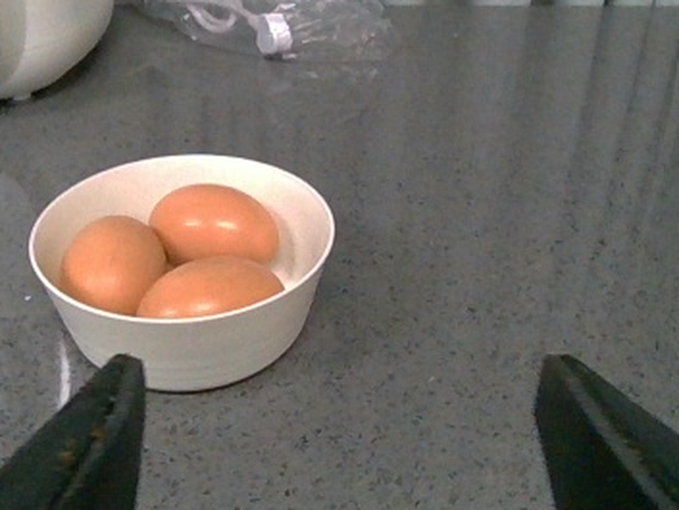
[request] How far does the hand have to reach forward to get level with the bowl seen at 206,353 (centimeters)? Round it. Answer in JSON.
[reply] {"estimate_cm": 13}
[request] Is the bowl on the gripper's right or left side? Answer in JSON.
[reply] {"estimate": "left"}
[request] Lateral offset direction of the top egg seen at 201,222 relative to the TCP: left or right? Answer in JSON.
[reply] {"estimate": "left"}
